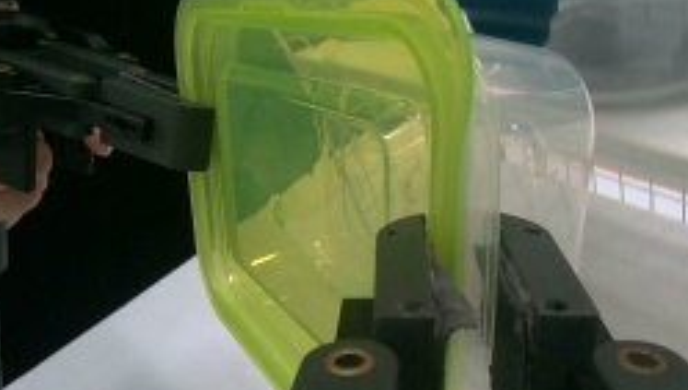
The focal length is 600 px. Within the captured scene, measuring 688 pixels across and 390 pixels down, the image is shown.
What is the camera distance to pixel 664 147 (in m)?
0.20

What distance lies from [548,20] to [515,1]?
0.55 inches

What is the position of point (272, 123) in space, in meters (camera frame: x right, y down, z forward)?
(-0.022, -0.023, 0.198)

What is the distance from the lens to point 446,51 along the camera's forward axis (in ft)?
0.29

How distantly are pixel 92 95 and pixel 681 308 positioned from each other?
1.140 ft

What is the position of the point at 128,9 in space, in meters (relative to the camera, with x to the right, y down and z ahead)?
(-0.373, -0.323, 1.119)

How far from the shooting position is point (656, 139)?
0.668ft

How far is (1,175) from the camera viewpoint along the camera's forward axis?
23.4cm

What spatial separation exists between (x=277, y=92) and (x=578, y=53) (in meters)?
0.11

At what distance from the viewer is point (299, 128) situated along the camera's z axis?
190 mm

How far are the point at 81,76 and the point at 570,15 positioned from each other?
16.7 cm

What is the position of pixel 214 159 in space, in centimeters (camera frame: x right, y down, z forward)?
(-4.5, -1.2, 22.0)

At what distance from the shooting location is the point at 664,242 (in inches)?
15.89

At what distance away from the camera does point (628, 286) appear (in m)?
0.39

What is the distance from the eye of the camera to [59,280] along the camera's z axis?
1138 mm

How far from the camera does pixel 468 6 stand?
218mm

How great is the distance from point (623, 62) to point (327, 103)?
0.11 meters

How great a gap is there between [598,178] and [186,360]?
1.212 feet
